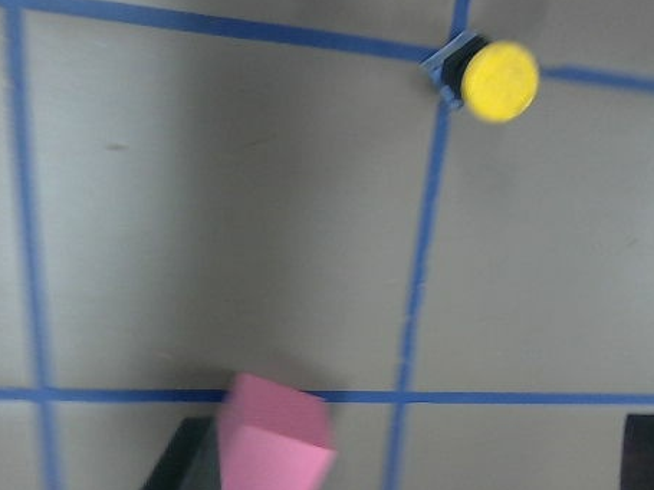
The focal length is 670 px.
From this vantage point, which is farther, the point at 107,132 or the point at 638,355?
the point at 638,355

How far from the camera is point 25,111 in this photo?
1.242ft

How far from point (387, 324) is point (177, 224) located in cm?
15.2

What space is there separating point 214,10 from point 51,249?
0.555 feet

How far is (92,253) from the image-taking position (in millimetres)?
413

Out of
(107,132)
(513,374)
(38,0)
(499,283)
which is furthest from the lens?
(513,374)

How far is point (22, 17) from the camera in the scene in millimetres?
362

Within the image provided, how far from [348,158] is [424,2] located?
9.9 cm

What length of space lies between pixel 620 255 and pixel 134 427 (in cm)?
35.4

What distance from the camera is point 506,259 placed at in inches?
17.60

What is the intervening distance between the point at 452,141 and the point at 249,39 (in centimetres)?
13.4

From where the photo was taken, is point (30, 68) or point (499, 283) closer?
point (30, 68)

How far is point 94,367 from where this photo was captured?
1.445 ft

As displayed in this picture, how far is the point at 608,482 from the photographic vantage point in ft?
1.75

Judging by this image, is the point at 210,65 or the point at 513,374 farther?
the point at 513,374

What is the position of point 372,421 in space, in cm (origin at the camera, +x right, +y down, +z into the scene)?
(3.3, 12.8, 48.3)

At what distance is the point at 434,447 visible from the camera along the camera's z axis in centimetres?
49.9

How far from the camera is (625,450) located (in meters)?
0.14

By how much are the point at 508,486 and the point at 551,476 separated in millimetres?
36

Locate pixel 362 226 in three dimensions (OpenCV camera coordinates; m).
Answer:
(0.023, -0.012, 0.426)

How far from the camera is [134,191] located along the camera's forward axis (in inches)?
15.81

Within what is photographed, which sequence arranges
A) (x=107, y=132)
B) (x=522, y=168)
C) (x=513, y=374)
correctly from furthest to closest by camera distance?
(x=513, y=374) > (x=522, y=168) > (x=107, y=132)

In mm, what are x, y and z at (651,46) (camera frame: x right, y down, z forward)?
(199, -122, 404)
